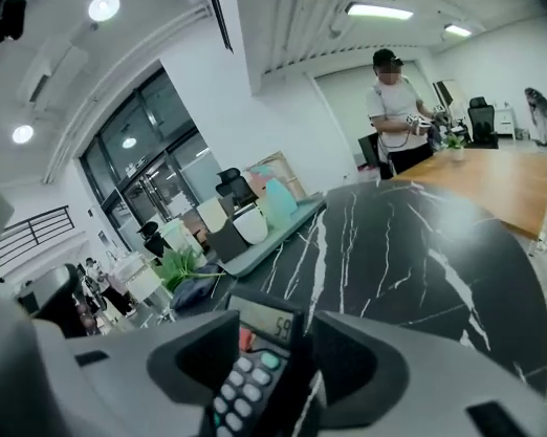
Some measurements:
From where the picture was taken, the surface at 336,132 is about 2.9m away.
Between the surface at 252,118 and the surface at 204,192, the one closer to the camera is the surface at 252,118.
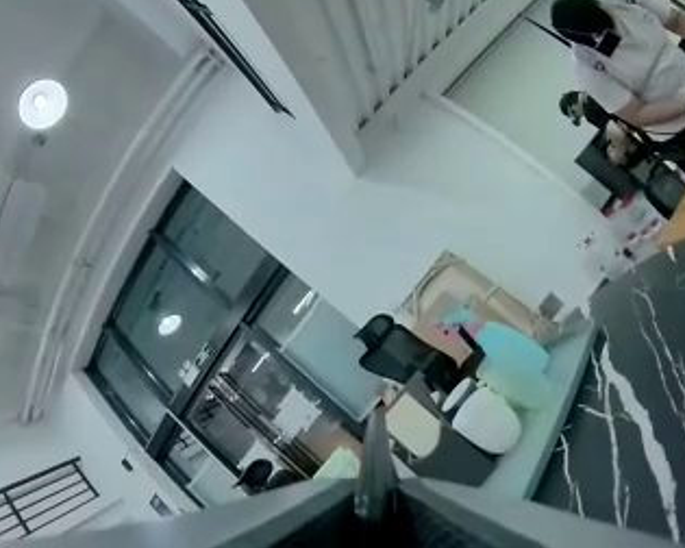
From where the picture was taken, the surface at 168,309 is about 4.3m away.
